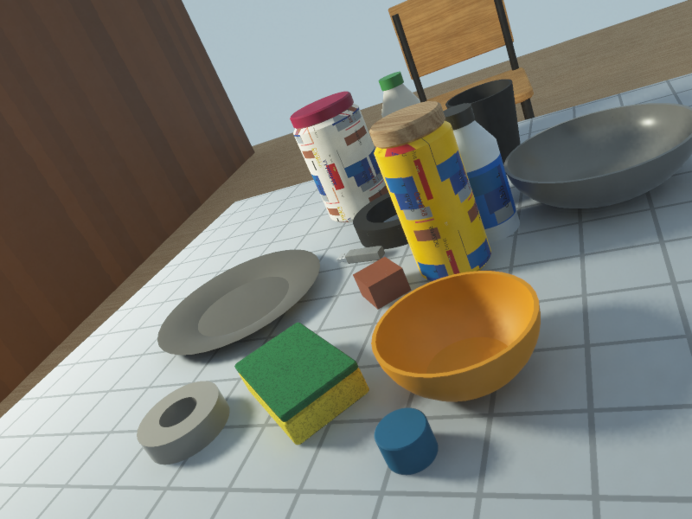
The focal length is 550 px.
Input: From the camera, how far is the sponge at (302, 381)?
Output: 38.4 cm
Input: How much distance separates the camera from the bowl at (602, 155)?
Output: 55.6 cm
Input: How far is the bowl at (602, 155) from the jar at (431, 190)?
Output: 23.3 cm
